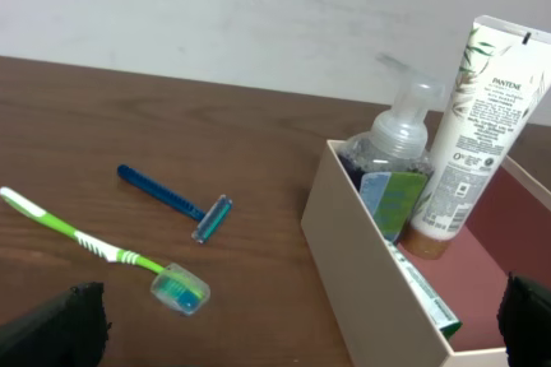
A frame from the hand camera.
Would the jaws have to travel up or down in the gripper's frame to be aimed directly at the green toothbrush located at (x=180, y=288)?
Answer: down
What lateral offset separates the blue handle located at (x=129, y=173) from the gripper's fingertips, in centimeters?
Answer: 15.0 centimeters left
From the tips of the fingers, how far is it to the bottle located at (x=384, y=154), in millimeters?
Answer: 226 millimeters
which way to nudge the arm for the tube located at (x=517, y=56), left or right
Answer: right
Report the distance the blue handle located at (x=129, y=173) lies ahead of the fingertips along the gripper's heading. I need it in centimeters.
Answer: 25.7 centimeters
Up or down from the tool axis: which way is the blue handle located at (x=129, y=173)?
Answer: down
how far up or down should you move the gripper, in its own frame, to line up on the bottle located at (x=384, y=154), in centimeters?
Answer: 6.4 centimeters down
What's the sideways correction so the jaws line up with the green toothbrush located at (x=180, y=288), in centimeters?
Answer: 7.8 centimeters left
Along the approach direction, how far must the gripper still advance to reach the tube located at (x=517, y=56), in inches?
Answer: 9.1 inches
